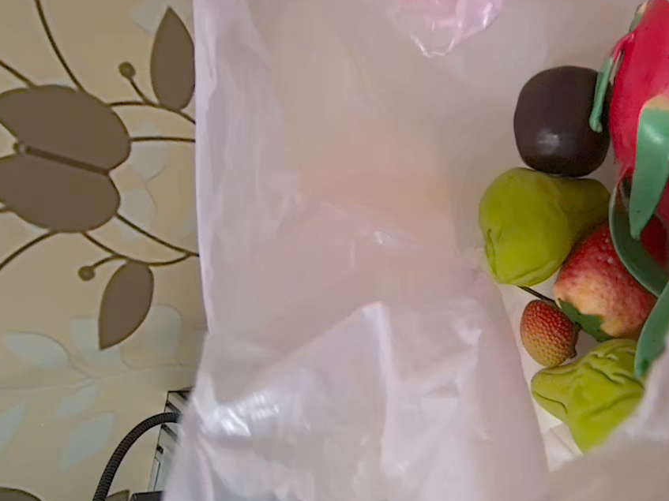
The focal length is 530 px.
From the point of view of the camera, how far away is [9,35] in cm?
67.8

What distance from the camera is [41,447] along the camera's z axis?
746 mm

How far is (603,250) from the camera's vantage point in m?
0.250

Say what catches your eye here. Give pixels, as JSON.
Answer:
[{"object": "dark purple fruit", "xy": [559, 121]}]

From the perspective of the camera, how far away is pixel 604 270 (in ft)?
0.811

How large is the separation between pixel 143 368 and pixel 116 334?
0.198 ft

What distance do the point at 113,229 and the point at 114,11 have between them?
0.248m

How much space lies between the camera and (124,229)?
770 mm

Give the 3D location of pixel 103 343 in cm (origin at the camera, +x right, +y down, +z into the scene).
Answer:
(-30.3, 12.2, 77.3)

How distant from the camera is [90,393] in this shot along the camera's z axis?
77.1 cm

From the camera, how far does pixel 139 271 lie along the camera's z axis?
2.589 ft

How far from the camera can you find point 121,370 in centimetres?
79.1

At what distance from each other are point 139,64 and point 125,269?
9.76 inches

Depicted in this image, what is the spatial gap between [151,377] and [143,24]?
44.2cm

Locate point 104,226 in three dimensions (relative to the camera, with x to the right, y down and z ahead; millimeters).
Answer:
(-289, -23, 758)
